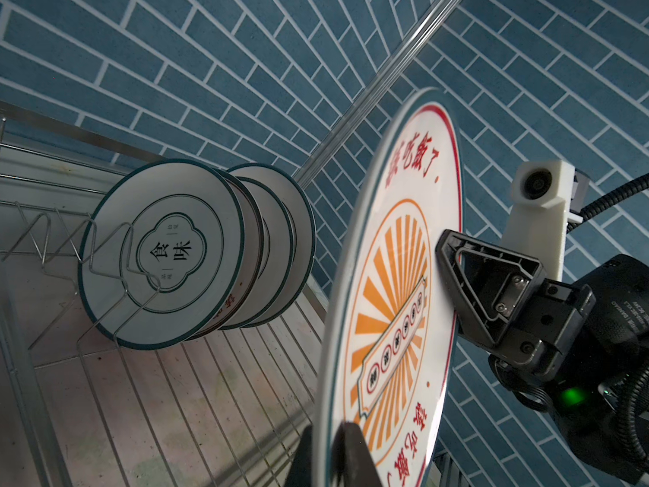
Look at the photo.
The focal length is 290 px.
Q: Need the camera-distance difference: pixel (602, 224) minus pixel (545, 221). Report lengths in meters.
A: It's 0.332m deeper.
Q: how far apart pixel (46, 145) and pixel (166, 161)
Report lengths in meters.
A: Approximately 0.266m.
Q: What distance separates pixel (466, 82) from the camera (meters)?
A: I'd estimate 0.662m.
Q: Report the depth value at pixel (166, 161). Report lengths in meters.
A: The camera is 0.317m from pixel (166, 161).
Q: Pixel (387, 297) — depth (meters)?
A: About 0.108m from the camera.
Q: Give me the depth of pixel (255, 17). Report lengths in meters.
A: 0.483m or so.
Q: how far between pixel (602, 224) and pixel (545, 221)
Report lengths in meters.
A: Around 0.491m.
